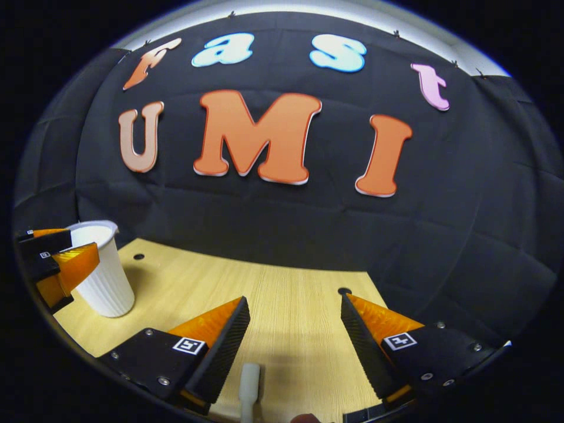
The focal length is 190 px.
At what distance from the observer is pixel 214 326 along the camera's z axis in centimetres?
9.3

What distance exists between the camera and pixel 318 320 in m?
0.44

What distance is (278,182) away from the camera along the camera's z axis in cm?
51.9

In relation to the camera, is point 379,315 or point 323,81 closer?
point 379,315

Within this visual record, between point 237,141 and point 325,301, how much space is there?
60.4cm

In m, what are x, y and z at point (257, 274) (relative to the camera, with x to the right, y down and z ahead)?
(-0.091, 0.262, 0.650)

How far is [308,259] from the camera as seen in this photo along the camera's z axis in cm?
62.6

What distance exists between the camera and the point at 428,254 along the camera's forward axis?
56.0 cm

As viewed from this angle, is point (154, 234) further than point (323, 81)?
Yes

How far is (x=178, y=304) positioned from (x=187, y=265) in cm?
22.2

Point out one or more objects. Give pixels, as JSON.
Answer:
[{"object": "small broom", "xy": [249, 379]}, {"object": "cup", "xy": [100, 276]}]

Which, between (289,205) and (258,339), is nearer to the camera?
(258,339)

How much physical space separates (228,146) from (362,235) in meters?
0.51

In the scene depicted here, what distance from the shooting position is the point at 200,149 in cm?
49.1

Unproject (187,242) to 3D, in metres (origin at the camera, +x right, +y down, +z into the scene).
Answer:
(-0.344, 0.127, 0.615)

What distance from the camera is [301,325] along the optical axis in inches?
16.71

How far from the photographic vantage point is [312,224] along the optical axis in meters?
0.56

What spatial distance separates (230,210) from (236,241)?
12.7 centimetres
